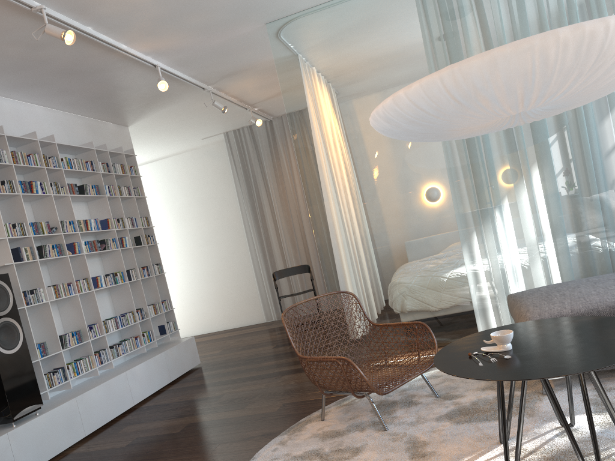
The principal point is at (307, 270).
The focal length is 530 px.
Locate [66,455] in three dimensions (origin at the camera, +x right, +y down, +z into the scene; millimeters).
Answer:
(-1682, 1295, 3705)

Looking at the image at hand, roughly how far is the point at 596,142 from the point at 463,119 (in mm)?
1776

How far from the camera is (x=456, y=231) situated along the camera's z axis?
12.9 feet

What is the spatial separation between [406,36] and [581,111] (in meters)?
1.33

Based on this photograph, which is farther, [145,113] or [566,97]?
[145,113]

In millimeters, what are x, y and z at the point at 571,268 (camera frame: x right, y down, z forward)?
(1872, -13, 3767)

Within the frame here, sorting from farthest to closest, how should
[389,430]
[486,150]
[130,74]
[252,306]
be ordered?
[252,306] → [130,74] → [486,150] → [389,430]

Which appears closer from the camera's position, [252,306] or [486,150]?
[486,150]

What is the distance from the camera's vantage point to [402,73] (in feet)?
12.8

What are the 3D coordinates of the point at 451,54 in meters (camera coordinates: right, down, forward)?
(1.03, -1.55, 3.80)

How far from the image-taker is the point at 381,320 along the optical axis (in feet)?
13.7

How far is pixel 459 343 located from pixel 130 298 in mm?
3584

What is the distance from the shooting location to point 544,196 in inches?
148

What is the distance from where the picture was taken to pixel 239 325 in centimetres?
809

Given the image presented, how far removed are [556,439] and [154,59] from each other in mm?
3927

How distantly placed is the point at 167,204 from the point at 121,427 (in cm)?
466

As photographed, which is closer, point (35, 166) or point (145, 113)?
point (35, 166)

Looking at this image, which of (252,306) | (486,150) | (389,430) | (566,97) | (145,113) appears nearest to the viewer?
(566,97)

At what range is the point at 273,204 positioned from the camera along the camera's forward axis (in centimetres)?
733

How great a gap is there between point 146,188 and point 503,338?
7.06 meters

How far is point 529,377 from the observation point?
5.91 feet

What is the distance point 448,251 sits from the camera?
3.97 m

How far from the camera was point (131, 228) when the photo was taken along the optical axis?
533 centimetres
